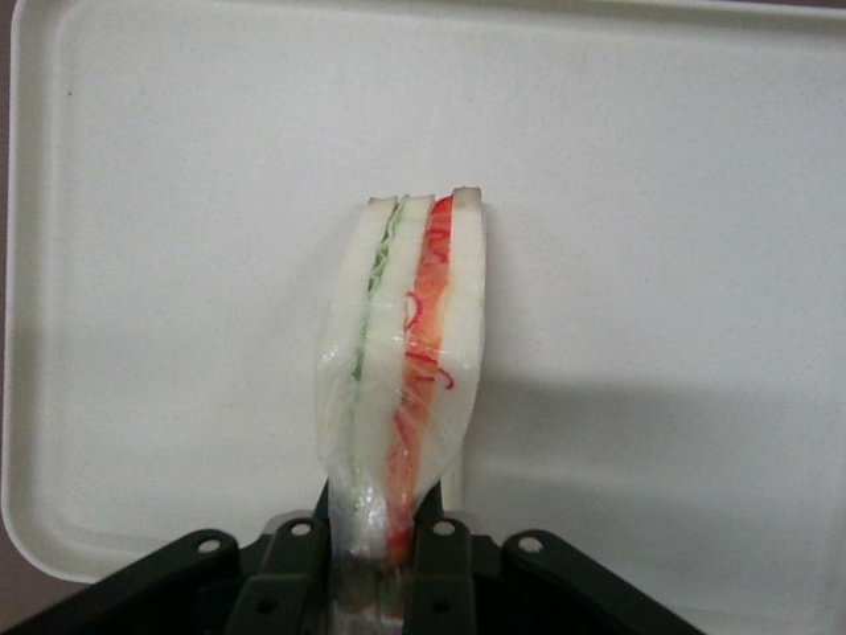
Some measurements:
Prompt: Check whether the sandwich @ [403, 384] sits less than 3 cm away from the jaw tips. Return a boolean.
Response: false

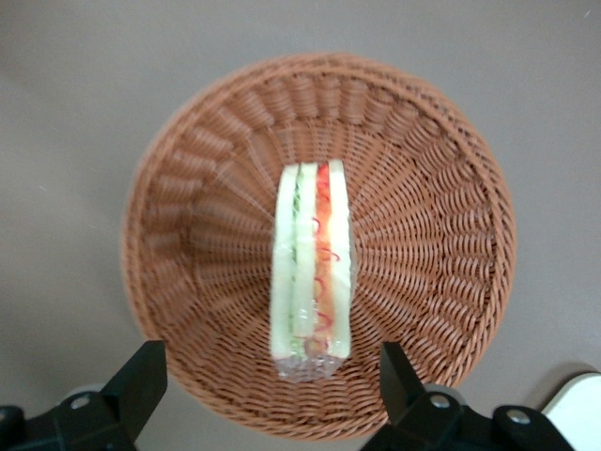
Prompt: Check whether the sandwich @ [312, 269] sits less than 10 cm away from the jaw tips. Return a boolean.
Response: true

